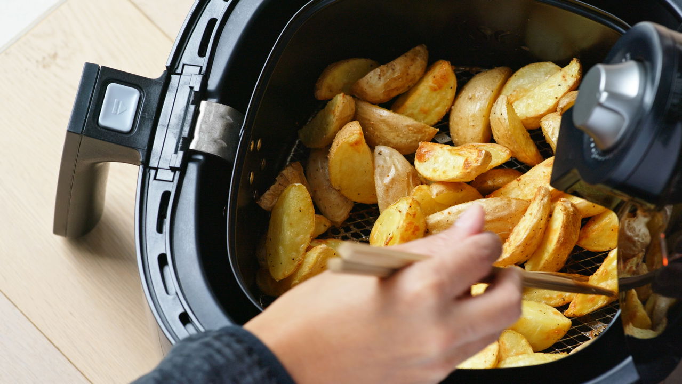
In this image, which is closer: the air fryer control knob or the button with pause icon @ x=119, y=108? Answer in a sentence.
=> The air fryer control knob is in front.
In this image, which is closer: the crispy potato wedge @ x=491, y=209 or the spot at x=404, y=39? Answer in a sentence.
=> The crispy potato wedge @ x=491, y=209 is in front.
In this image, which is closer: the air fryer handle or the spot at x=374, y=39? Answer in a sentence.
=> The air fryer handle is in front.
In this image, which is closer: the spot at x=165, y=152 or the spot at x=47, y=270? Answer in a sentence.
=> The spot at x=165, y=152 is in front.
